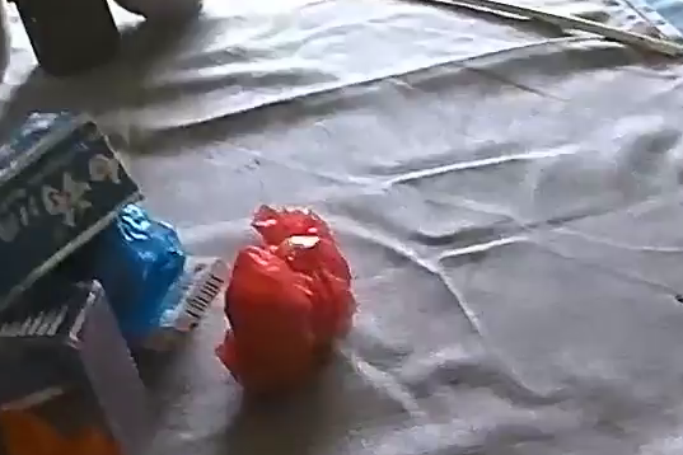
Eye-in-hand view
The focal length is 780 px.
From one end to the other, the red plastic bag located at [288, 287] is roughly 8 cm.
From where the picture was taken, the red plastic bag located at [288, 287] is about 31 cm away.
